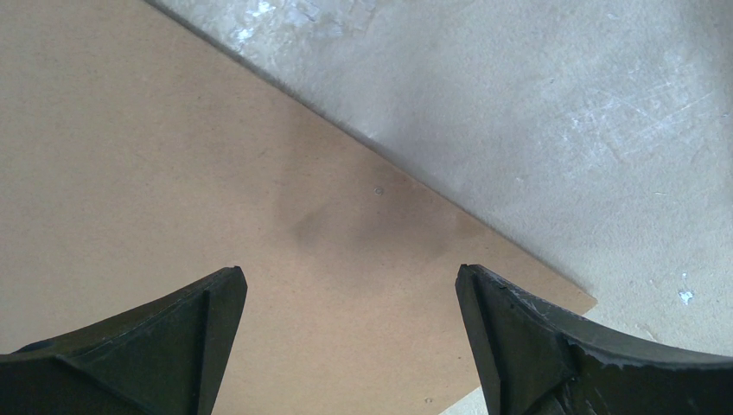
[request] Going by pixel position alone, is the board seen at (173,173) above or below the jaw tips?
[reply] above
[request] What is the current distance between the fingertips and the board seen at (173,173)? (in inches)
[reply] 4.0 inches
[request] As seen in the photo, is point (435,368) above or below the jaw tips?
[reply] below
